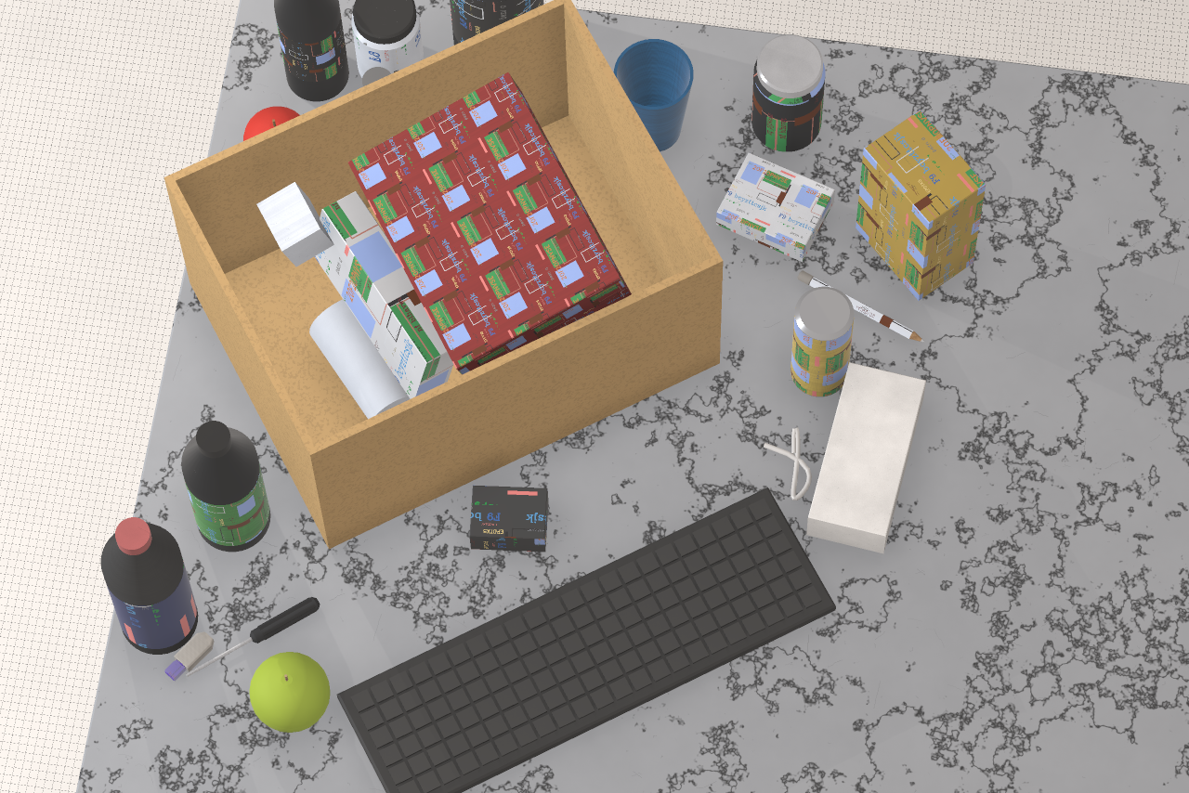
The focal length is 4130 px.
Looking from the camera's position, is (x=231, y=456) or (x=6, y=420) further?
(x=6, y=420)

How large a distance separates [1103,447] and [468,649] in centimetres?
61.0

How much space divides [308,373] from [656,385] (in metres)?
0.32

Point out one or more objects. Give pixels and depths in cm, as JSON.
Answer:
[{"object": "box", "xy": [382, 296], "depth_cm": 366.1}, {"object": "screwdriver", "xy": [271, 627], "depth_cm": 370.1}]

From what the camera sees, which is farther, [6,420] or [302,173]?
[6,420]

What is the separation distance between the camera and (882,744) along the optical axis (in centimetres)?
366.2

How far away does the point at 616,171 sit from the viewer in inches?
150.59

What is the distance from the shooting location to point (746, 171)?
3.86 m

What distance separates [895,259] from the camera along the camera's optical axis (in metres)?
3.82

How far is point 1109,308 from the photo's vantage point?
3829 millimetres

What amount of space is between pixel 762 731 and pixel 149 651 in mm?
553

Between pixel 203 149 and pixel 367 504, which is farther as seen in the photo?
pixel 203 149

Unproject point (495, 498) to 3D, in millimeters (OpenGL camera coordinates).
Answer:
(-89, -92, -3726)

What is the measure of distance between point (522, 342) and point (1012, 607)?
50.9 cm

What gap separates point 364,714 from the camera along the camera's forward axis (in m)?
3.66

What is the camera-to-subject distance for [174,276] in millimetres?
4528

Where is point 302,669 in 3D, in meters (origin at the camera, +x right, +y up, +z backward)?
(-0.257, -0.240, -3.631)

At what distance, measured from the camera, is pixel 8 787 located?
4.29 m
